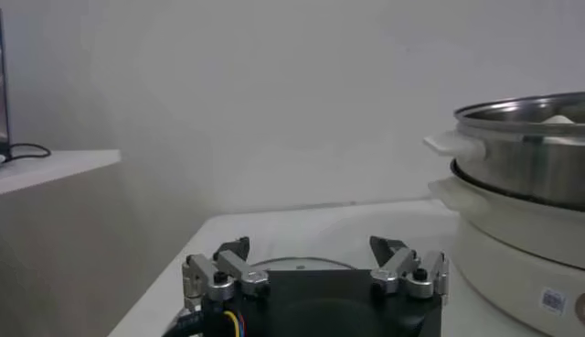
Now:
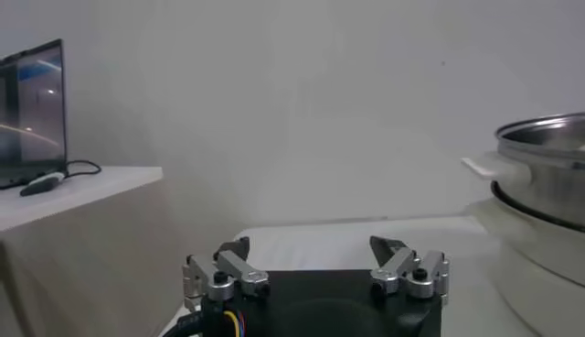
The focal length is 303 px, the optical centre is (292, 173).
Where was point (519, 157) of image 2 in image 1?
[476, 133]
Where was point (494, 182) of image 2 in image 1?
[454, 161]
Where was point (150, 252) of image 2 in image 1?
[110, 244]
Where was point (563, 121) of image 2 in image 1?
[515, 104]
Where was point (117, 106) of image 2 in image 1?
[70, 88]
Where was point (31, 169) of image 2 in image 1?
out of view
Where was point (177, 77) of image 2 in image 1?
[137, 57]
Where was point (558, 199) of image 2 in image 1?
[510, 172]
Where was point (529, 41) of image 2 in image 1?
[486, 31]
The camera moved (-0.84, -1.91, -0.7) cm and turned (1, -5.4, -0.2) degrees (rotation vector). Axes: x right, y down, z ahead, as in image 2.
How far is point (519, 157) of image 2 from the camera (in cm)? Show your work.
Match in image 1: (476, 133)
Lens distortion: small
Corrected for the turn = (476, 133) rotated by (-1, 5.4, 0.2) degrees = (517, 137)
Shift in y = 137 − 157 = -20 px
Pixels from centre = 137 − 173 = -36 px
Depth = (focal length × move down − pixels from centre × move ahead) / shift = (303 × (-1.91) − (-36) × (-0.7)) / (-20) = (-578.73 − 25.2) / (-20) = -603.93 / (-20) = 30.2 cm
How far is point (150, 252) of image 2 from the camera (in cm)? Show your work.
Match in image 1: (110, 244)
Lens distortion: small
Corrected for the turn = (110, 244) rotated by (-1, 5.4, 0.2) degrees = (146, 245)
Shift in y = 245 − 252 = -7 px, too small to triangulate
Depth by eye ≈ 83.2 cm
